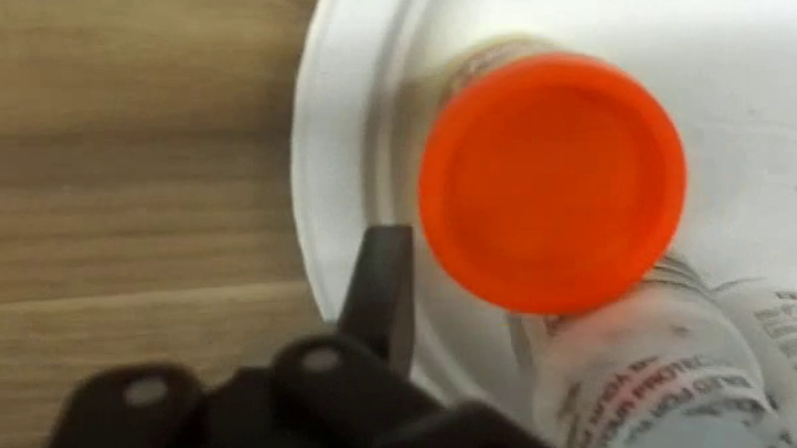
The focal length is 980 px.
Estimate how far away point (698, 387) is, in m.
0.171
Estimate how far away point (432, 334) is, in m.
0.235
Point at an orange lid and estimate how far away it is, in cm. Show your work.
Position in the image: (551, 171)
Edges: (419, 183), (684, 183)
Span in the image = 684 − 419 = 265 px
Actual span ≈ 5.0 cm
Depth = focal length × actual span / span in the image = 980 × 5.0 / 265 = 18.5 cm
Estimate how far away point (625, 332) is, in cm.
18.3
